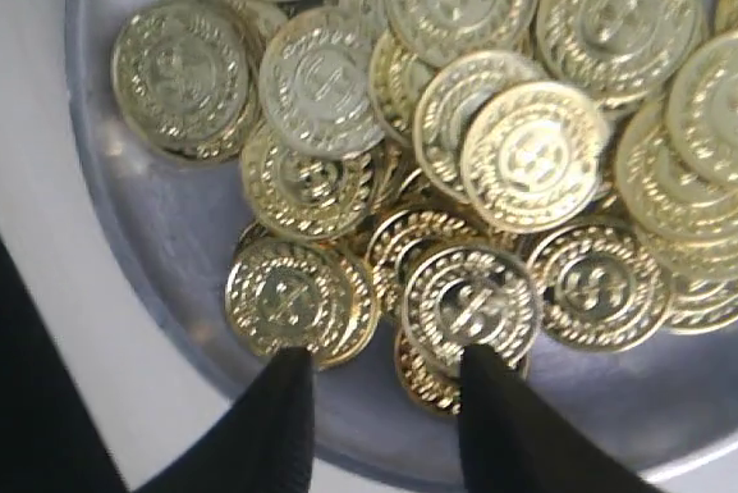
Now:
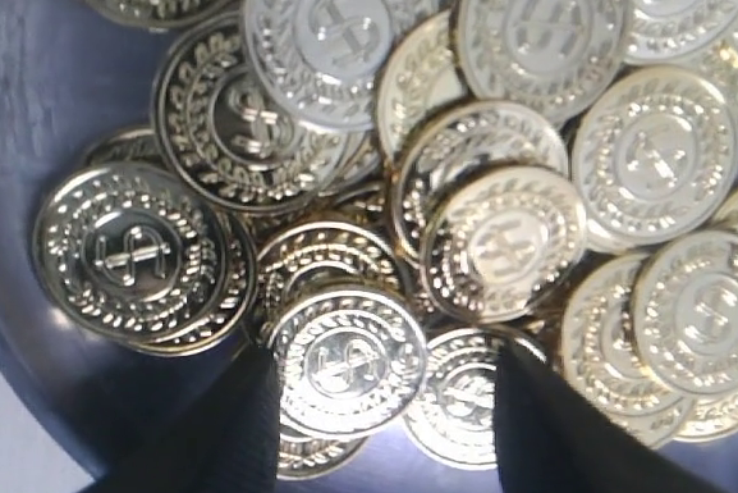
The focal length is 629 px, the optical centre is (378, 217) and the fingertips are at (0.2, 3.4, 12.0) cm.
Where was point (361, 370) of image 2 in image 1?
[484, 308]
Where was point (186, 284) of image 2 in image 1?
[328, 304]
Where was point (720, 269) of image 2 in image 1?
out of view
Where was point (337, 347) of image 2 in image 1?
[455, 299]
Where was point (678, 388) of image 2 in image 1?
out of view
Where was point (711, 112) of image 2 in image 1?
out of view
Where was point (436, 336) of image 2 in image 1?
[530, 254]
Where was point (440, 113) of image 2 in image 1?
[421, 94]
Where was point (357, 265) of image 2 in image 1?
[435, 232]
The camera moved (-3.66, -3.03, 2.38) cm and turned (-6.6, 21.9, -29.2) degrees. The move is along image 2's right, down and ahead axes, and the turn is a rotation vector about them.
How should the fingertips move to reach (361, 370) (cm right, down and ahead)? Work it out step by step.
Match in image 1: (484, 308)
Lens distortion: small
With the camera's turn undone = (484, 308) rotated by (6.6, -21.9, 29.2) degrees = (210, 217)
Shift in y = 217 - 370 = -153 px
Pixels from centre = 217 - 217 = 0 px
Depth = (focal length * move down - pixels from centre * move ahead) / shift = (629 * (-3.03) - 0 * 2.38) / (-153) = (-1905.87 - 0) / (-153) = -1905.87 / (-153) = 12.5 cm
Right of the camera = (x - centre x) * depth / focal length = (361 - 378) * 12.5 / 629 = -0.3 cm
Down from the camera = (y - centre y) * depth / focal length = (370 - 217) * 12.5 / 629 = 3.0 cm
Offset = (right, down, depth) - fingertips = (-0.3, 3.0, 12.5) - (0.2, 3.4, 12.0) = (-0.5, -0.4, 0.5) cm
If I closed now, would that point be between the fingertips? maybe
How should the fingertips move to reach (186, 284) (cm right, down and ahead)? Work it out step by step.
Match in image 1: (328, 304)
Lens distortion: small
With the camera's turn undone = (328, 304) rotated by (6.6, -21.9, 29.2) degrees = (54, 134)
Shift in y = 134 - 284 = -150 px
Pixels from centre = 134 - 217 = -83 px
Depth = (focal length * move down - pixels from centre * move ahead) / shift = (629 * (-3.03) - (-83) * 2.38) / (-150) = (-1905.87 - (-197.54)) / (-150) = -1708.33 / (-150) = 11.4 cm
Right of the camera = (x - centre x) * depth / focal length = (186 - 378) * 11.4 / 629 = -3.5 cm
Down from the camera = (y - centre y) * depth / focal length = (284 - 217) * 11.4 / 629 = 1.2 cm
Offset = (right, down, depth) - fingertips = (-3.5, 1.2, 11.4) - (0.2, 3.4, 12.0) = (-3.7, -2.2, -0.6) cm
If I closed now, would that point be between the fingertips? no
